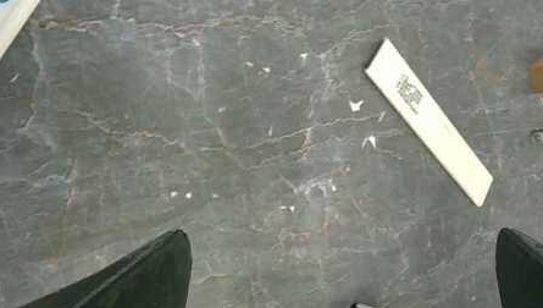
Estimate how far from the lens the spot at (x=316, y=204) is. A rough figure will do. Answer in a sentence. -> The distance from the camera to the spot at (x=316, y=204) comes out to 30 centimeters.
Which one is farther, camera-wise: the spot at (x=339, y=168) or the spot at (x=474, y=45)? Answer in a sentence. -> Between the spot at (x=339, y=168) and the spot at (x=474, y=45), the greater distance from the camera belongs to the spot at (x=474, y=45).
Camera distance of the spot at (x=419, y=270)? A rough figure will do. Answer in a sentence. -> The scene depth at the spot at (x=419, y=270) is 35 centimeters.
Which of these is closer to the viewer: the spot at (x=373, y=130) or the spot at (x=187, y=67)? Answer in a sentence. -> Of the spot at (x=373, y=130) and the spot at (x=187, y=67), the one in front from the camera's view is the spot at (x=187, y=67).
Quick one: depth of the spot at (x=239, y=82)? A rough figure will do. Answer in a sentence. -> Measured from the camera, the spot at (x=239, y=82) is 27 centimeters away.
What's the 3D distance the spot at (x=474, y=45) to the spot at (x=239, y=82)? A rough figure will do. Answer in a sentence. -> A string stretched from the spot at (x=474, y=45) to the spot at (x=239, y=82) would measure 21 centimeters.
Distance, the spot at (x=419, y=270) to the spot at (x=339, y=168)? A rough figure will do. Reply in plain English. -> Straight-line distance, the spot at (x=419, y=270) to the spot at (x=339, y=168): 10 centimeters.
